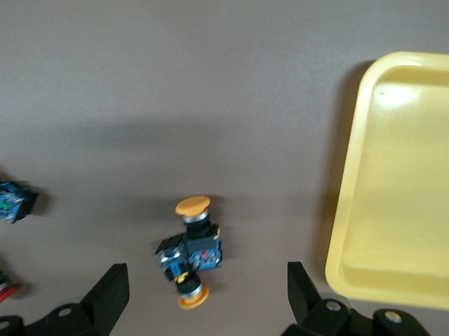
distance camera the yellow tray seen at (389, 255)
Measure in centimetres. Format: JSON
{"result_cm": 32.3}
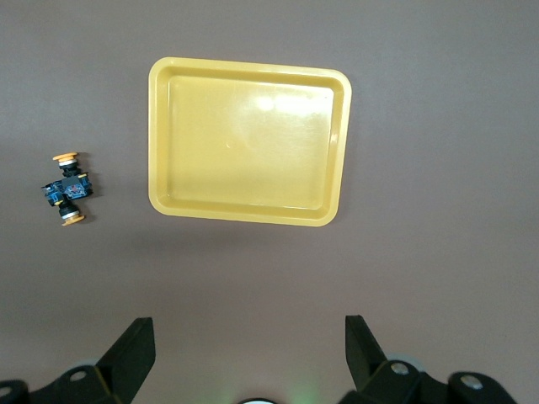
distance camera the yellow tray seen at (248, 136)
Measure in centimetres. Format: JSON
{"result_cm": 57.2}
